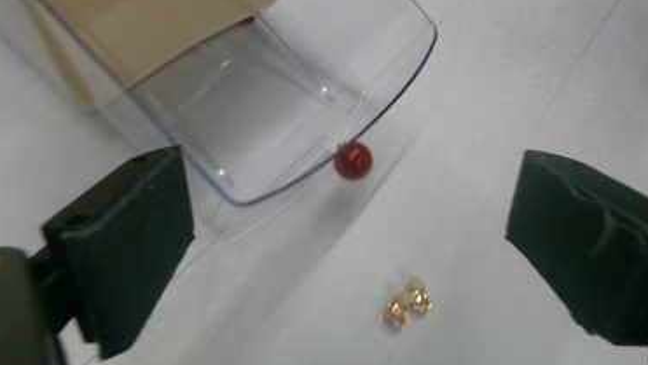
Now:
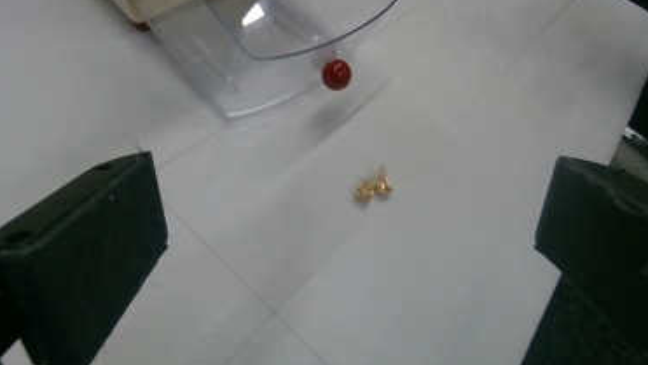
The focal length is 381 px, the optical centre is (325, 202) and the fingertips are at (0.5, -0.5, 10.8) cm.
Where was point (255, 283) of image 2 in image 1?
out of view
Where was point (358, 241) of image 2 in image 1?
out of view
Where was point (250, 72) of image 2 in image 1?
[247, 153]
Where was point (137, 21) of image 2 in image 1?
[90, 105]
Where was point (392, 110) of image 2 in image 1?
[423, 179]
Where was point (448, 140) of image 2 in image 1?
[494, 213]
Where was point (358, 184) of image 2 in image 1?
[389, 299]
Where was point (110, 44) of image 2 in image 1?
[69, 133]
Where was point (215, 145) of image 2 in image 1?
[206, 268]
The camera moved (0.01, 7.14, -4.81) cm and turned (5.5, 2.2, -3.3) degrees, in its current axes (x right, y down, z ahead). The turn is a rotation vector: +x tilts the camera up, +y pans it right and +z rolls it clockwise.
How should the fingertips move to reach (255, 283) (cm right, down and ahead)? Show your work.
Same point in image 1: out of view, so can't triangulate
Depth ≈ 17.5 cm
Right of the camera = (x - centre x) · depth / focal length = (255 - 325) · 17.5 / 381 = -3.2 cm
Down from the camera = (y - centre y) · depth / focal length = (283 - 202) · 17.5 / 381 = 3.7 cm
Offset = (right, down, depth) - fingertips = (-3.2, 3.7, 17.5) - (0.5, -0.5, 10.8) = (-3.7, 4.2, 6.7) cm
Would closing now pinch that exact spot? no
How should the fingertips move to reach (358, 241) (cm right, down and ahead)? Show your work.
Same point in image 1: out of view, so can't triangulate
Depth ≈ 19.9 cm
Right of the camera = (x - centre x) · depth / focal length = (358 - 325) · 19.9 / 381 = 1.7 cm
Down from the camera = (y - centre y) · depth / focal length = (241 - 202) · 19.9 / 381 = 2.0 cm
Offset = (right, down, depth) - fingertips = (1.7, 2.0, 19.9) - (0.5, -0.5, 10.8) = (1.2, 2.5, 9.1) cm
Would closing now pinch that exact spot? no
